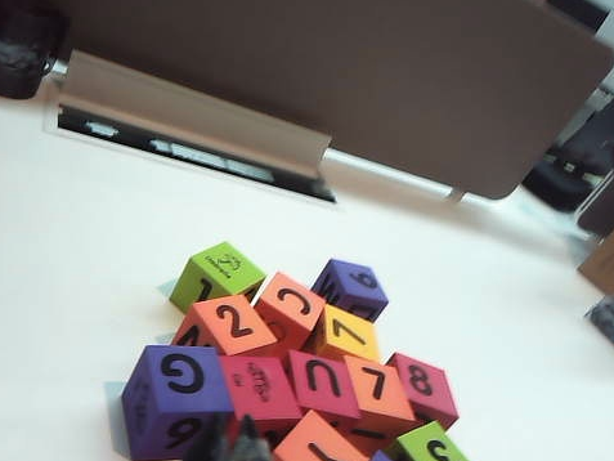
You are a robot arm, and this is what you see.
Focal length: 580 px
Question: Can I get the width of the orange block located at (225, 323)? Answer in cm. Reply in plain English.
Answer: The orange block located at (225, 323) has a width of 6cm.

